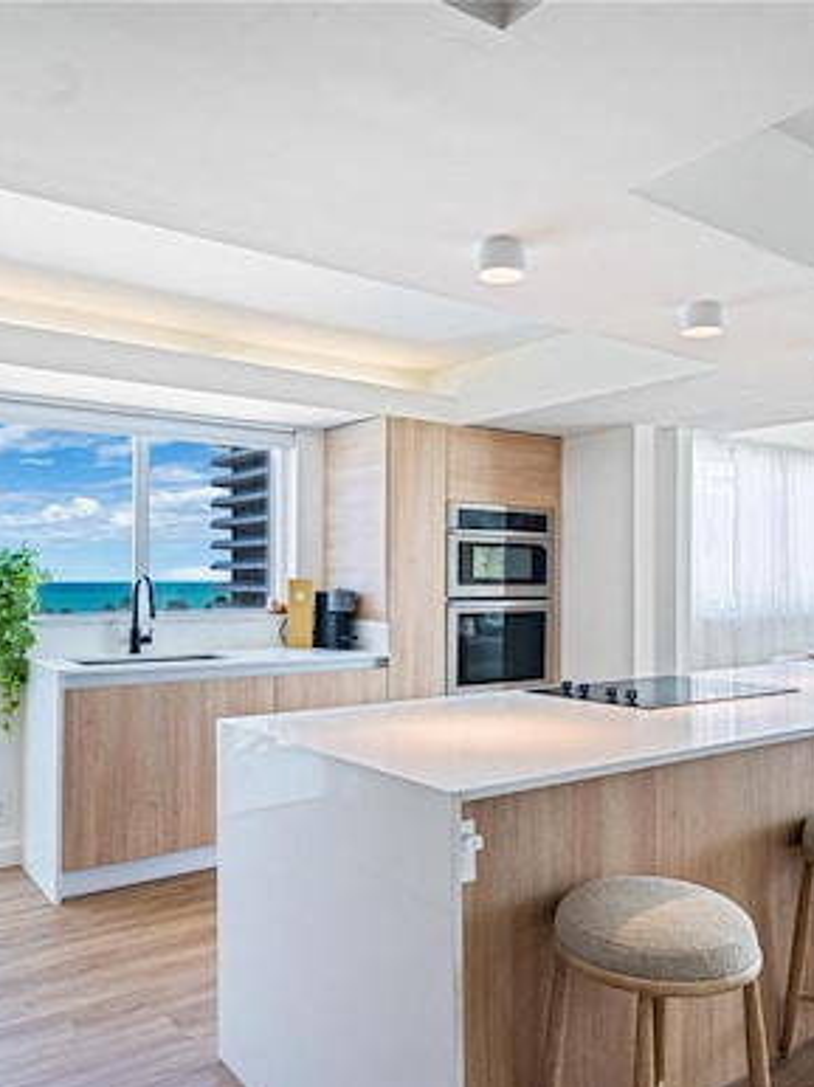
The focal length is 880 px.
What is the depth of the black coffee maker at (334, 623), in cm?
471.1
